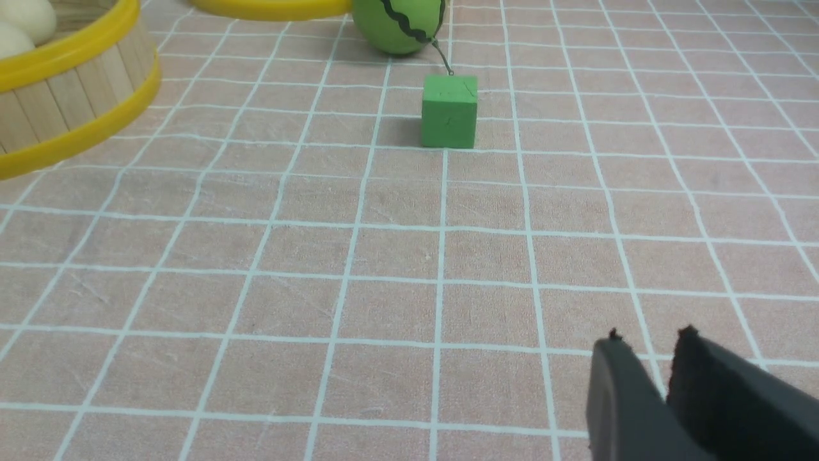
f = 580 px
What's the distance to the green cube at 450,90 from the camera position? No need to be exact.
~0.38 meters.
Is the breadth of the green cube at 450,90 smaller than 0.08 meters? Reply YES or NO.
YES.
